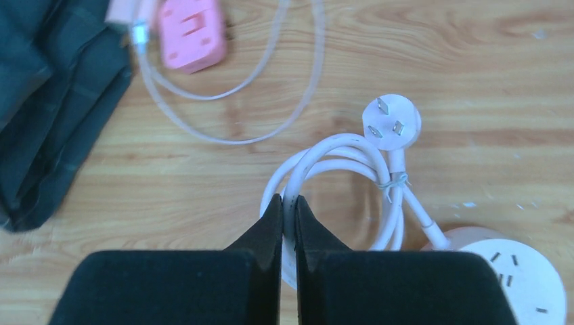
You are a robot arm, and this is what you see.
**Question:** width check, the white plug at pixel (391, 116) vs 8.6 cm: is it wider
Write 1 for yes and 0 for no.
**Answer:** 0

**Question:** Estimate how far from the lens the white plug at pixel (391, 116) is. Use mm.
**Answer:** Roughly 191 mm

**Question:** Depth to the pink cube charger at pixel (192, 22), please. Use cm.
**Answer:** Roughly 24.7 cm

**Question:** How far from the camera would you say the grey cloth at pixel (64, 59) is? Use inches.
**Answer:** Roughly 9.2 in

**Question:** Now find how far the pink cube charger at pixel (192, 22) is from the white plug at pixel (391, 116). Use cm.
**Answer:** Roughly 18.3 cm

